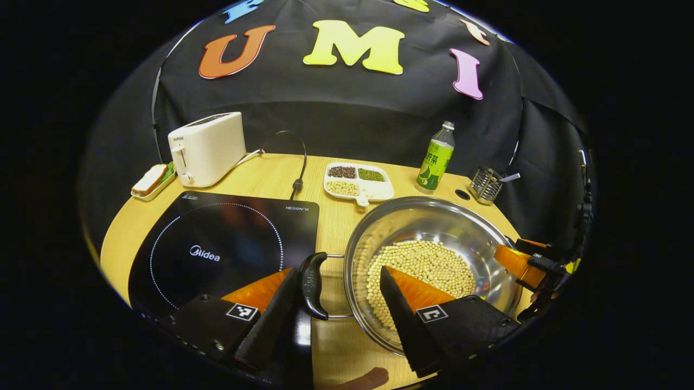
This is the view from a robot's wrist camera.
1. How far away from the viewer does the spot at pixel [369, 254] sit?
Somewhere near 0.201 m.
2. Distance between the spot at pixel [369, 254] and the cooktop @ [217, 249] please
0.182 m
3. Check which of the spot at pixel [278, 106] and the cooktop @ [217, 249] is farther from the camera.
The spot at pixel [278, 106] is further away.
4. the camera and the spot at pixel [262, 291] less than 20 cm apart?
yes
